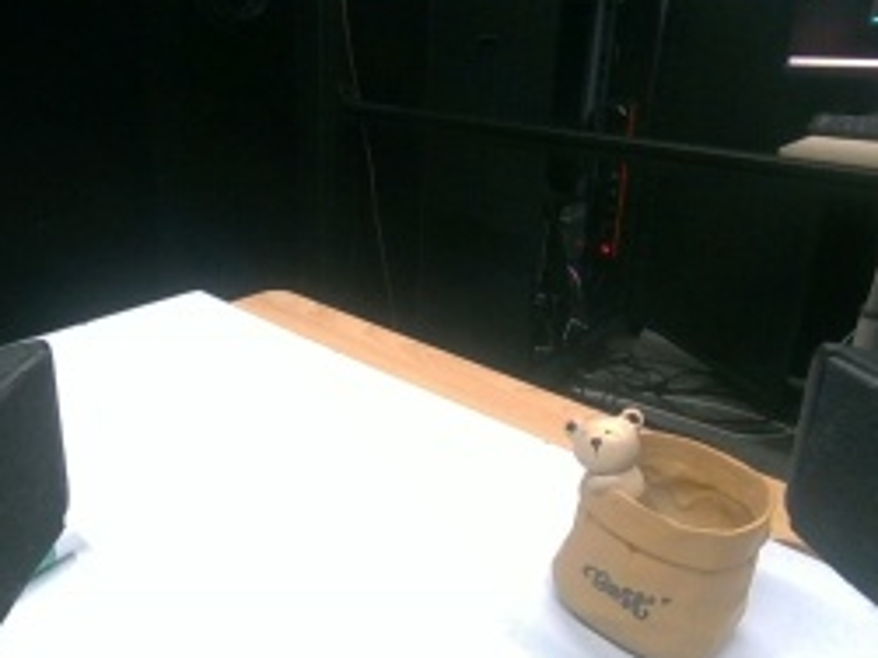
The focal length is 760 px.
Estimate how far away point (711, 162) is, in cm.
106.1
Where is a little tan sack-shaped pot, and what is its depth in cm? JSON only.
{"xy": [655, 558], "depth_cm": 30.6}
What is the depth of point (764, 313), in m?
1.690
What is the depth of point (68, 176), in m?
1.273
